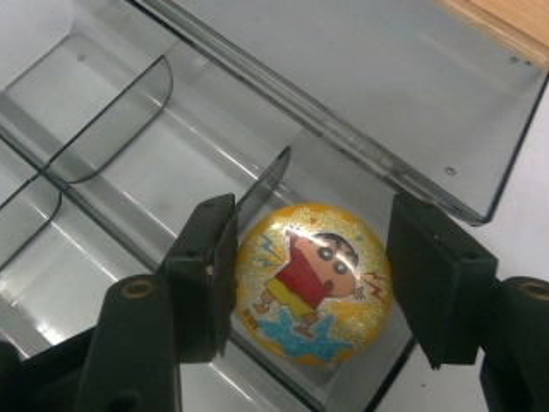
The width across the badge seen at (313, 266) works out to 35 mm.
